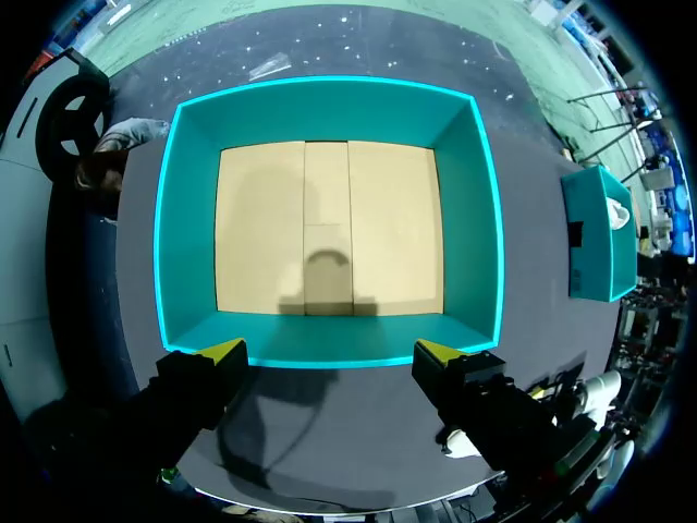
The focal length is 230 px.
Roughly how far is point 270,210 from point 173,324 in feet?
0.675

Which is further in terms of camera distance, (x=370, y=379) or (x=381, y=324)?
(x=370, y=379)

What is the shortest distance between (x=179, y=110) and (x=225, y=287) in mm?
265

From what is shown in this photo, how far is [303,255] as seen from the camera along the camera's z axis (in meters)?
0.324

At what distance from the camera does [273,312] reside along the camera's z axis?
0.323 metres

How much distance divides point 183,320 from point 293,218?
8.11 inches

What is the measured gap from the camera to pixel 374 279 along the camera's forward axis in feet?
1.077

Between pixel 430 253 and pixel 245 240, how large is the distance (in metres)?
0.279

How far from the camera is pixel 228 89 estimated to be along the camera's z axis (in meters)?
0.191

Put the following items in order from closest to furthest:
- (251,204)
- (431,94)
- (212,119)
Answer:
1. (431,94)
2. (212,119)
3. (251,204)

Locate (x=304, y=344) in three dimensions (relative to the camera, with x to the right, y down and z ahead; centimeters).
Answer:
(-3.8, 8.8, 22.8)

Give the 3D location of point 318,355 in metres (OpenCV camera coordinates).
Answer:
(-0.021, 0.090, 0.206)

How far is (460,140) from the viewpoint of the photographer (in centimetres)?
24.6

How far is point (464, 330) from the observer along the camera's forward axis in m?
0.244

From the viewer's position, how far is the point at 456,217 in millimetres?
287

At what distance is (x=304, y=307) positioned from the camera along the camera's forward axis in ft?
1.064

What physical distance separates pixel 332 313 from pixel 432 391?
0.250m

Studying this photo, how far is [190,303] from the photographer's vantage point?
248 mm

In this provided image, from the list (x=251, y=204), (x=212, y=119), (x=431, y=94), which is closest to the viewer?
(x=431, y=94)

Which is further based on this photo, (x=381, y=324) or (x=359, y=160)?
(x=359, y=160)

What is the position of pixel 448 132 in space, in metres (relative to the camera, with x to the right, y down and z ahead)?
(0.156, -0.186, 0.271)

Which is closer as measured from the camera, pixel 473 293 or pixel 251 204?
pixel 473 293

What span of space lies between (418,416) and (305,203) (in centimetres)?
42.2
